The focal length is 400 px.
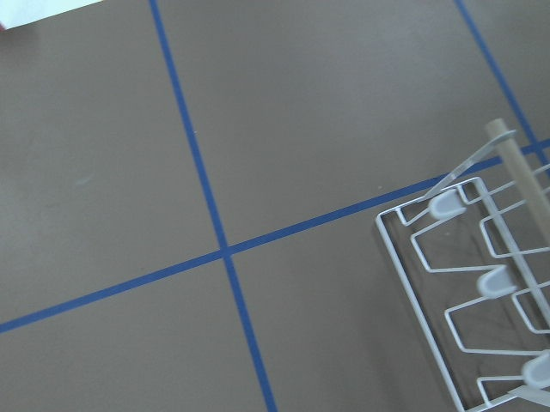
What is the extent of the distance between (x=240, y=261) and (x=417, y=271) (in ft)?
0.677

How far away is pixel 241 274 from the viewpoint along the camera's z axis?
0.466 m

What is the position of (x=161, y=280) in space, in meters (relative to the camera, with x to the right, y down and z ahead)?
(-0.133, 0.085, 0.465)

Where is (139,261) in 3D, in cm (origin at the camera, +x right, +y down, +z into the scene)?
(-16.0, 6.4, 47.2)

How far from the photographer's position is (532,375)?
0.943 ft

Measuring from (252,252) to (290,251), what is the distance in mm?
46

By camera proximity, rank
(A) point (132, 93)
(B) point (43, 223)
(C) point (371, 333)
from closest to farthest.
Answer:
1. (C) point (371, 333)
2. (B) point (43, 223)
3. (A) point (132, 93)

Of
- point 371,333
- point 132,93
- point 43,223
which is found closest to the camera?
point 371,333

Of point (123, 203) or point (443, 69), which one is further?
point (443, 69)

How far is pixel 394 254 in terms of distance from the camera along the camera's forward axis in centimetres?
46.8

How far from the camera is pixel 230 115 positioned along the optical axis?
0.524m

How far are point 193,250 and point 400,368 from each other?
0.268 meters

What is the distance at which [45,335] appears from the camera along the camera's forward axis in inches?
17.68

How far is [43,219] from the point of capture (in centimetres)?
48.7

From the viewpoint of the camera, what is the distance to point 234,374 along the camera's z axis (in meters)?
0.436

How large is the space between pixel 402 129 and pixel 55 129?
0.452m

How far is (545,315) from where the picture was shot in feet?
1.461

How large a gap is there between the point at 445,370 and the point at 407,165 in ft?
0.792

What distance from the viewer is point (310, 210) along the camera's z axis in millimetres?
487

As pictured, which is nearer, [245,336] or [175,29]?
[245,336]

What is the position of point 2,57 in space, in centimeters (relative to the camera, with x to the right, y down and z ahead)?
(-38.1, -21.1, 55.4)

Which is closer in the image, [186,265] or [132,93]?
[186,265]

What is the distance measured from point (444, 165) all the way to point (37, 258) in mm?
510
